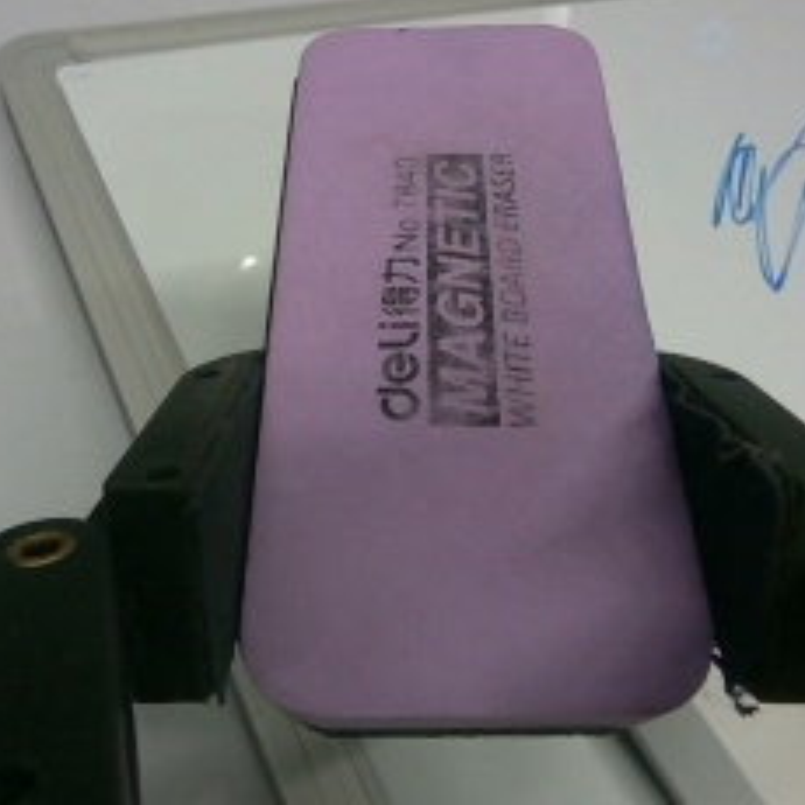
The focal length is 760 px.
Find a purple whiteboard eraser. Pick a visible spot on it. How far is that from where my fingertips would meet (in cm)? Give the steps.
Where the fingertips would meet: pixel (449, 436), depth ~ 11.4 cm
Purple whiteboard eraser: pixel (474, 586), depth ~ 7.7 cm
Forward = object depth - fingertip depth = 7.7 - 11.4 = -3.7 cm
Right of the fingertips ~ -0.1 cm
Down from the fingertips ~ 1.3 cm
Distance = sqrt(forward**2 + right**2 + down**2) = sqrt((-3.7)**2 + (-0.1)**2 + 1.3**2) = 3.9 cm
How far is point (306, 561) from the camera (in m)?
0.079
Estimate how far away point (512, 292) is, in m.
0.093
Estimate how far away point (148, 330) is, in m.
0.190
